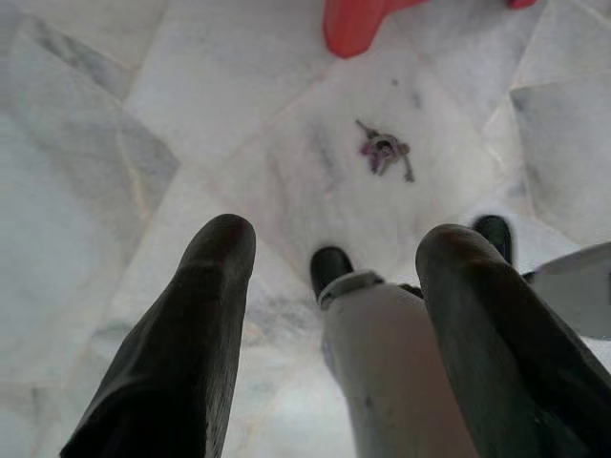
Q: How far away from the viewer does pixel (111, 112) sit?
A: 625 millimeters
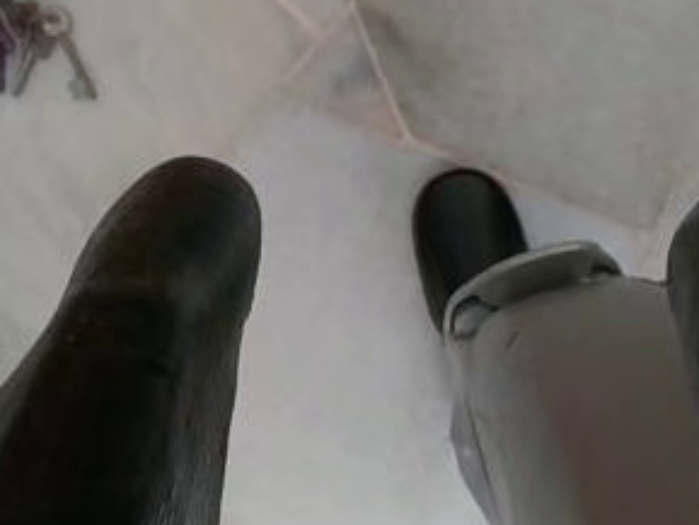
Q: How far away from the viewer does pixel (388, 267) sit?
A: 648 millimeters
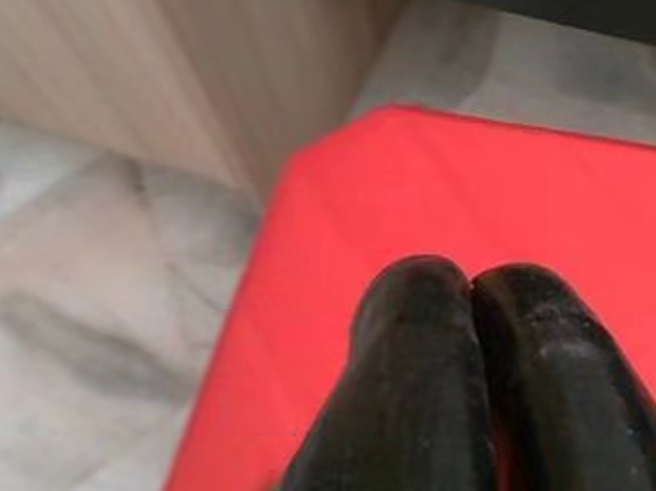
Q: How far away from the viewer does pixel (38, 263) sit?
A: 895 millimeters
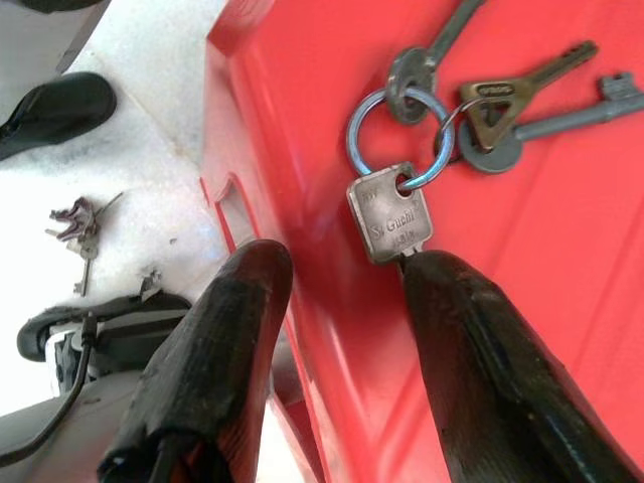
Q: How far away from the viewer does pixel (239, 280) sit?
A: 74 millimeters
